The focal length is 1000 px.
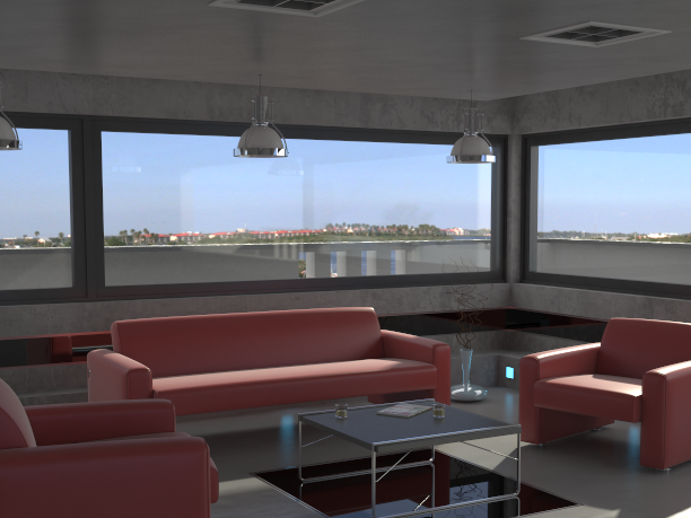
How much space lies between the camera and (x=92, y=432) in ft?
17.4

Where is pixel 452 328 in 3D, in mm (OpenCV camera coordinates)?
(1049, 689, 9795)

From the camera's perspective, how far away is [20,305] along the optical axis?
25.9 ft

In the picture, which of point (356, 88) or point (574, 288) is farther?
point (574, 288)

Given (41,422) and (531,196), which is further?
(531,196)

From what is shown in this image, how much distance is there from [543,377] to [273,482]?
2.10m

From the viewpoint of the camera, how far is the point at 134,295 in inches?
329

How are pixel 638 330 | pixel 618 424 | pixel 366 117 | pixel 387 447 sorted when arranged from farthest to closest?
pixel 366 117 → pixel 618 424 → pixel 638 330 → pixel 387 447

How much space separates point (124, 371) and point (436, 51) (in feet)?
9.48

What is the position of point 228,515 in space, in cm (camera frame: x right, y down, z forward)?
(-66, 144, 558)

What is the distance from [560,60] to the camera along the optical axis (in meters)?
6.30

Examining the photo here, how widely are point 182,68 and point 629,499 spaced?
12.9ft

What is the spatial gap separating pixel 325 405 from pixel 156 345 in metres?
1.86

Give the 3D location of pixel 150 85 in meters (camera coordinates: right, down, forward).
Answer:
(-1.58, -1.41, 8.26)

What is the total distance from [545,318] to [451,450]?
297cm

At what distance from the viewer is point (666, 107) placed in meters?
8.25

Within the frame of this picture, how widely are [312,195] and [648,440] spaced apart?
3.98 meters

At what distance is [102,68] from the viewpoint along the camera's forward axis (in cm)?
673

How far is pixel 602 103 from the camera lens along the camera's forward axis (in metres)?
8.91

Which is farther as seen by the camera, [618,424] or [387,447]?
[618,424]

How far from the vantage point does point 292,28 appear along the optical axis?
524 centimetres

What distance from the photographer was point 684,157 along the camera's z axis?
833 centimetres

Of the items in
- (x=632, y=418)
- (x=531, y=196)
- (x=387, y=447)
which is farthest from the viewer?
(x=531, y=196)
